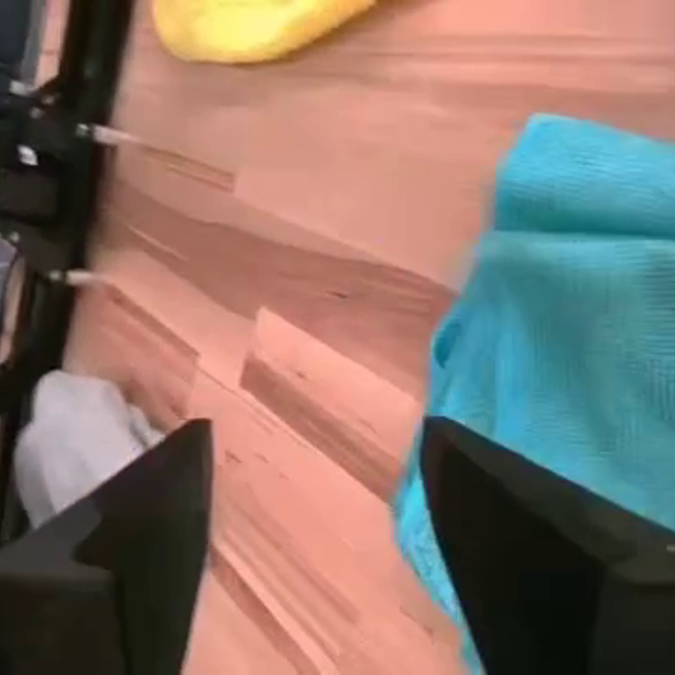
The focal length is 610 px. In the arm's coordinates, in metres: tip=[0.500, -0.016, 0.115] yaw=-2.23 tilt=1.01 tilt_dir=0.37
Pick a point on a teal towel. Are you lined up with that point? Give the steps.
Teal towel: at (644, 355)
Spot straight below the gripper: (597, 429)
Offset right in the image ≈ 0.015 m
Offset up in the image ≈ 0.019 m
Image right, in the arm's axes = (cos(yaw), sin(yaw)) = (cos(-2.23), sin(-2.23)) = (-0.612, -0.790)
Image up, in the arm's axes = (-sin(yaw), cos(yaw)) = (0.790, -0.612)
Move = offset right · image right + offset up · image up = 0.015 · (-0.612, -0.790) + 0.019 · (0.790, -0.612) = (0.006, -0.023) m
Target = tip + move = (0.500, -0.016) + (0.006, -0.023) = (0.506, -0.039) m
Distance to move = √(0.006² + (-0.023)²) = 0.024 m
Lined up (within 0.02 m)? 0.024 ≥ 0.02, so no
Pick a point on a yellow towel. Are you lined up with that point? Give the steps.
Yellow towel: at (227, 30)
Spot straight below the gripper: (597, 429)
Offset right in the image ≈ -0.157 m
Offset up in the image ≈ 0.188 m
Image right, in the arm's axes = (cos(yaw), sin(yaw)) = (cos(-2.23), sin(-2.23)) = (-0.612, -0.790)
Image up, in the arm's axes = (-sin(yaw), cos(yaw)) = (0.790, -0.612)
Move = offset right · image right + offset up · image up = -0.157 · (-0.612, -0.790) + 0.188 · (0.790, -0.612) = (0.245, 0.009) m
Target = tip + move = (0.500, -0.016) + (0.245, 0.009) = (0.745, -0.007) m
Distance to move = √(0.245² + 0.009²) = 0.245 m
Lined up (within 0.02 m)? 0.245 ≥ 0.02, so no
